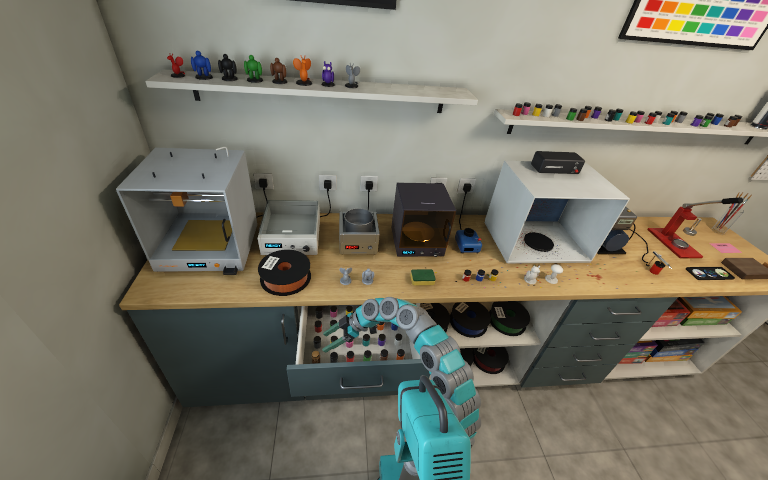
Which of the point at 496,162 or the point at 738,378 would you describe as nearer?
the point at 496,162

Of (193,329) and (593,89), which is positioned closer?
(193,329)

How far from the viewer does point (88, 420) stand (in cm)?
113.7

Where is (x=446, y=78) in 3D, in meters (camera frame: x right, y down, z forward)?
(0.260, -0.671, 1.444)

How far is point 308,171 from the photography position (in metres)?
1.645

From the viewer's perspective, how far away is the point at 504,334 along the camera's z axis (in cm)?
178.4

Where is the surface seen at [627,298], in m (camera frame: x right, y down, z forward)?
(1.080, 0.259, 1.541)

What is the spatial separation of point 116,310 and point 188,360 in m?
0.367

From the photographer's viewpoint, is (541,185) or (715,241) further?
(715,241)

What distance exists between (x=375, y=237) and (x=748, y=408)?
8.192ft

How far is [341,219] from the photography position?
1.540 metres

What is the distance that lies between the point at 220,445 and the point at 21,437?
0.935 metres

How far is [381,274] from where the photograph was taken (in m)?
1.467

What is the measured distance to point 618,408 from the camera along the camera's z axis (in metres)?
2.001

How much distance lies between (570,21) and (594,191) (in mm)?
673

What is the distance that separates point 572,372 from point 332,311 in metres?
1.402

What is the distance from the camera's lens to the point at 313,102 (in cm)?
145.0

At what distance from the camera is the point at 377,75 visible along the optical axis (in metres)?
1.410

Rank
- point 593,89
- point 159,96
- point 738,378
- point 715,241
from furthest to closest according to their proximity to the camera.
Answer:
point 738,378 > point 715,241 > point 593,89 > point 159,96

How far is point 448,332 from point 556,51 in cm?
134.2

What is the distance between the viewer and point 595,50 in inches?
56.51

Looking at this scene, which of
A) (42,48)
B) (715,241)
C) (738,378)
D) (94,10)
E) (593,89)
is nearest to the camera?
(42,48)

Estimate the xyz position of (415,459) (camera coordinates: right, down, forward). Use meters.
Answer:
(0.060, 0.415, 0.657)
